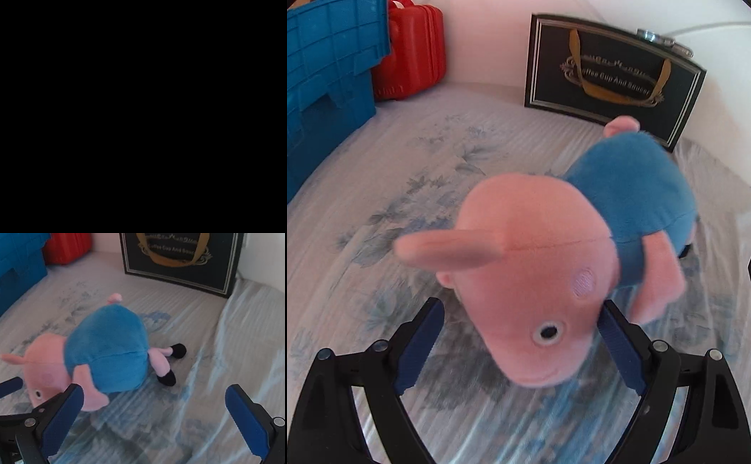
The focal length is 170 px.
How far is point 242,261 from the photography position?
1.151 feet

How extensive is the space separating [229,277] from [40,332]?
415 mm

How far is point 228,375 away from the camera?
21.6 centimetres

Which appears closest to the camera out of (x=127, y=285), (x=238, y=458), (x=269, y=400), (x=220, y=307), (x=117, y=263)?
(x=238, y=458)

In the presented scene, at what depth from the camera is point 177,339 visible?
26.8 cm

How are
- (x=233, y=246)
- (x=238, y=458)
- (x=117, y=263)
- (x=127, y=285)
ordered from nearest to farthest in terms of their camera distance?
(x=238, y=458) → (x=233, y=246) → (x=127, y=285) → (x=117, y=263)

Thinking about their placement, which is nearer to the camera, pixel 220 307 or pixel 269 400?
pixel 269 400

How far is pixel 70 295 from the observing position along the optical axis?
1.276ft

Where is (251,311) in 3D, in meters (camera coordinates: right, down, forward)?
(0.218, -0.071, 0.286)

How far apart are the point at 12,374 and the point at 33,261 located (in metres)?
0.341

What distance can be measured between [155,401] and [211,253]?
0.939ft

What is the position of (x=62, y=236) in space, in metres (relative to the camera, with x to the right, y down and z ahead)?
(-0.261, -0.340, 0.404)

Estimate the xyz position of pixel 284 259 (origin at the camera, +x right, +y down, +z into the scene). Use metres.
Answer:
(0.363, -0.222, 0.275)

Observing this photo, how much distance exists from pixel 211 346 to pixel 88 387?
194 millimetres

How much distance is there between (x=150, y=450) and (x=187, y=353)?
14.8cm

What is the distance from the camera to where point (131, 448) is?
17.9 cm

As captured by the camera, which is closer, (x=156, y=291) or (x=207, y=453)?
(x=207, y=453)

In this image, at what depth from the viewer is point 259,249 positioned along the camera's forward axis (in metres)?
0.301

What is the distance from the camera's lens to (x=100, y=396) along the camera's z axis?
0.145 metres

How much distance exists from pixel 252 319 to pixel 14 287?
2.011 feet

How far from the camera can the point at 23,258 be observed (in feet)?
1.123

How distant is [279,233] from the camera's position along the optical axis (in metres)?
0.236

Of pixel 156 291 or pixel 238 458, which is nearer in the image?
pixel 238 458
